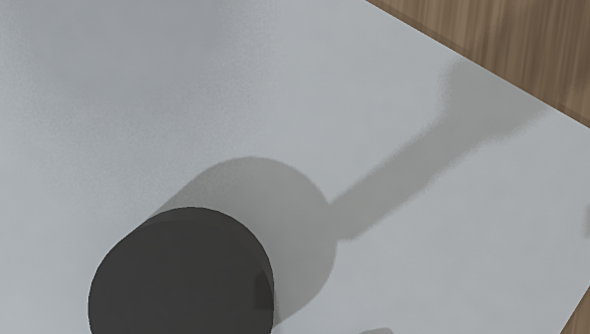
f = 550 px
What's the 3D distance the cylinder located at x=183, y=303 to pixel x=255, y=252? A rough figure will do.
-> 3 centimeters
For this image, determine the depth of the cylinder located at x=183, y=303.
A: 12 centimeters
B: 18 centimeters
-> B
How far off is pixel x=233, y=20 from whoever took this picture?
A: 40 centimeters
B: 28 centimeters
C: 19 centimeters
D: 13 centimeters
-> C
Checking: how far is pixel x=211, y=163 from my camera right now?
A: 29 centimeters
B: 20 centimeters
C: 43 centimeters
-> B
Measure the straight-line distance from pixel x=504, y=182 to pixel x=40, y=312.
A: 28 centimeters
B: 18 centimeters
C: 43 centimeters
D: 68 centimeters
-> B
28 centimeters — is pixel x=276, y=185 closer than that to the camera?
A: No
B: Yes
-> B
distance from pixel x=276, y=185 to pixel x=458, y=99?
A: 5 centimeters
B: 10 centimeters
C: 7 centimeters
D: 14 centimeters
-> C
